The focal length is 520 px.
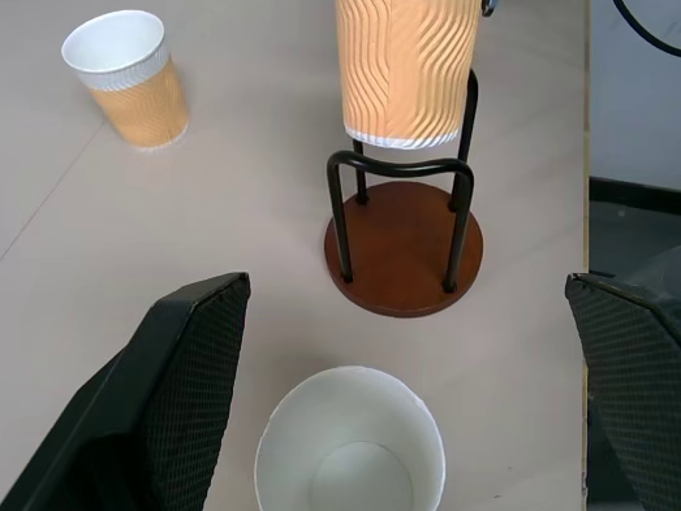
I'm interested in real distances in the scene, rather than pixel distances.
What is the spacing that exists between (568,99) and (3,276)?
1.463 ft

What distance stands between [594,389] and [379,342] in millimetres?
223

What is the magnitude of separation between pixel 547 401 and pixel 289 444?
0.150m

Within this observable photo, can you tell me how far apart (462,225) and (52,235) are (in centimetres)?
30.0

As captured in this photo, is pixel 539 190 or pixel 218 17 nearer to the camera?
pixel 539 190

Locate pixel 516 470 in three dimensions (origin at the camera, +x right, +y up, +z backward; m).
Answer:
(0.092, -0.113, -0.267)

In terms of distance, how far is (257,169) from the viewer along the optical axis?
39.6cm

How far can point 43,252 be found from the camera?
37.4 cm

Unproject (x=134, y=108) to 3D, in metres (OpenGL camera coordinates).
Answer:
(-0.154, 0.110, -0.384)

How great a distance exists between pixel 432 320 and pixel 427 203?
86mm

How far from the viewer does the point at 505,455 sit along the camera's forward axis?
27.1 cm

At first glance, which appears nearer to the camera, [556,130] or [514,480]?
[514,480]

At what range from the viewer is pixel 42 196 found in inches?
15.89

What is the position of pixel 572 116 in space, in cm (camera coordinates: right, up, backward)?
(18.1, 10.9, -39.3)

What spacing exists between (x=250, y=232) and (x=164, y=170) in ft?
0.323

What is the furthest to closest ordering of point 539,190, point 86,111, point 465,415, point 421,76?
1. point 86,111
2. point 539,190
3. point 465,415
4. point 421,76

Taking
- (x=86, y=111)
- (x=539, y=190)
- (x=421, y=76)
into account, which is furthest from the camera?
(x=86, y=111)

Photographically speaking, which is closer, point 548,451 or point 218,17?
point 548,451

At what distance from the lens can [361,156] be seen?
9.32 inches

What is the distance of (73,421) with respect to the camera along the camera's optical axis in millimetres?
62

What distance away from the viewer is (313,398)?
219 mm

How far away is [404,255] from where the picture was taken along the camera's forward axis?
33.4 cm

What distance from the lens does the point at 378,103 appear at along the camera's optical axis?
0.228 metres
